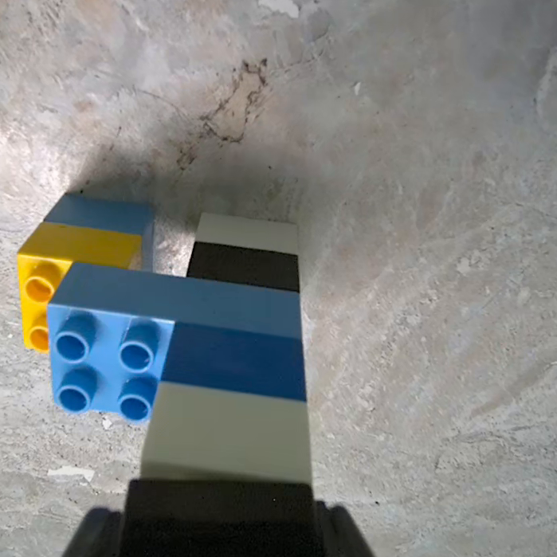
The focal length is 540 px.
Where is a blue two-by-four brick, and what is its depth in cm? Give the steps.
Pixel: (218, 358)
Edges: (169, 351), (303, 370)
Apparent size = √((303 − 169)² + (370 − 351)²) = 135 px
Real size ≈ 2.8 cm
Depth = focal length × real size / apparent size = 540 × 2.8 / 135 = 11.2 cm
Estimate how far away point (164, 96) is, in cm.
17.0
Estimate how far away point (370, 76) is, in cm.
16.3
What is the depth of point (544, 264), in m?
0.19
